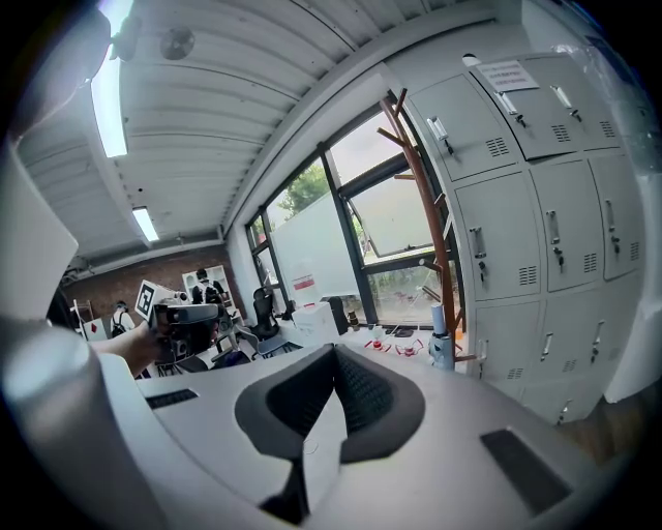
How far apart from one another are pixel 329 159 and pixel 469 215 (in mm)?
1682

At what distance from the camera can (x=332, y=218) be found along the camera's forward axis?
180.6cm

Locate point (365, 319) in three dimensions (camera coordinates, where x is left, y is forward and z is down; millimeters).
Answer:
(-400, 1840, 636)

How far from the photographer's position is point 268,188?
2.332 meters

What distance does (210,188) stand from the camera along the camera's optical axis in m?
2.097

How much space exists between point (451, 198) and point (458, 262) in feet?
2.619

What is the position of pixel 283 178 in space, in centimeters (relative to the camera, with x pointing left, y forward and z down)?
(76.0, 219.2, -138.0)

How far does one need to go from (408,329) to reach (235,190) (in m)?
3.473

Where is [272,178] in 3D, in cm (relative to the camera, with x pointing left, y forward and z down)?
(90.4, 208.6, -133.1)

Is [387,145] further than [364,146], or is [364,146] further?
[364,146]

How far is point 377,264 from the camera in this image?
1562 mm

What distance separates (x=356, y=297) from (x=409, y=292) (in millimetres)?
629

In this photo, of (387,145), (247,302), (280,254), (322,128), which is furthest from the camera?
(247,302)

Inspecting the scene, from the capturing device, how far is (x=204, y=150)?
1323 mm

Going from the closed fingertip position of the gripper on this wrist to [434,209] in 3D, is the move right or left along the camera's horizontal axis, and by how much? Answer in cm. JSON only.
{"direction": "right", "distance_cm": 30.0}

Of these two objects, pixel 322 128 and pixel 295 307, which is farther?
pixel 295 307

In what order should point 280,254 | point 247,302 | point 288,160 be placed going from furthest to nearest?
point 247,302, point 280,254, point 288,160

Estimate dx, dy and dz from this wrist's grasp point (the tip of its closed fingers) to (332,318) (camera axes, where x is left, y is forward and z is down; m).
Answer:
(-0.004, 1.534, 0.497)

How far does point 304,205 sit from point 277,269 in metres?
1.323

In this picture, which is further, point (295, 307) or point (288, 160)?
point (295, 307)

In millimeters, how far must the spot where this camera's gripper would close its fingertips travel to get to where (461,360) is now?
594

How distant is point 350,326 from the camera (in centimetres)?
192.9

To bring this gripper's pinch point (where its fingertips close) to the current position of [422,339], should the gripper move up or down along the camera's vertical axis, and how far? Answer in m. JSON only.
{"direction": "down", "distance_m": 0.600}

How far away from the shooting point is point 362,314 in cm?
186.8

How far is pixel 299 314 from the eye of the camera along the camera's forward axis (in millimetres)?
1512

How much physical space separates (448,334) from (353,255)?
1321 mm

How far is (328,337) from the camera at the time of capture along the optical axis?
155.5cm
